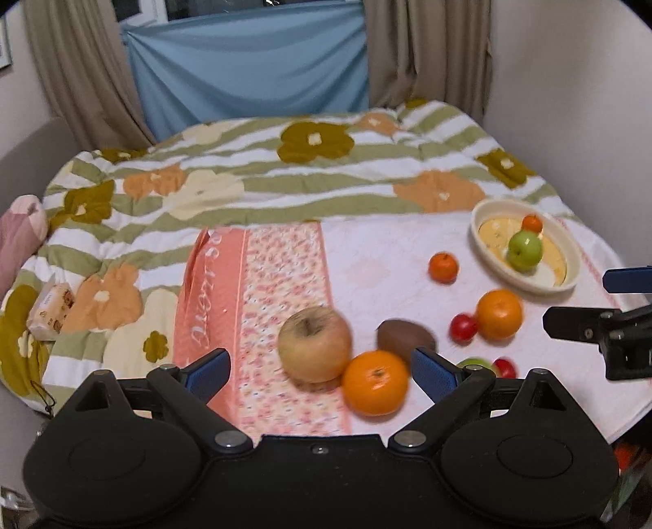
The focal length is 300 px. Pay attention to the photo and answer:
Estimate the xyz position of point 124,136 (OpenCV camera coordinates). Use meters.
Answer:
(-0.956, -0.719, 1.125)

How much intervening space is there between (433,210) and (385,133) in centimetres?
49.1

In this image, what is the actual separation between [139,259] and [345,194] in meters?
0.581

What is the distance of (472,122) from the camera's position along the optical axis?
993 mm

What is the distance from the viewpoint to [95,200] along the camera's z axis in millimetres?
776

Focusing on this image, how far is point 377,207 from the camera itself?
0.746m

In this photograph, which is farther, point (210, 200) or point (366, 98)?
point (366, 98)

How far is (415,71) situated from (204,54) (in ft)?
3.161

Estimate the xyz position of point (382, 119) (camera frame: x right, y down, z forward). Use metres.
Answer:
(0.262, -0.681, 1.116)

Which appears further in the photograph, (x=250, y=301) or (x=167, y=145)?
(x=167, y=145)

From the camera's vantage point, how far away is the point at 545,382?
0.077 meters

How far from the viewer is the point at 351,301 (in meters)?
0.355

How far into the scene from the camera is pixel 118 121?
3.449 ft

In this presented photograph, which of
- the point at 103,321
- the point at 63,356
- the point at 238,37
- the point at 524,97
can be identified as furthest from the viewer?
the point at 238,37

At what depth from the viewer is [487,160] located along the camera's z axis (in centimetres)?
91.4

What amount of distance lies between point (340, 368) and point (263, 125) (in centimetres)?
104.4

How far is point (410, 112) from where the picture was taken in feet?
3.655
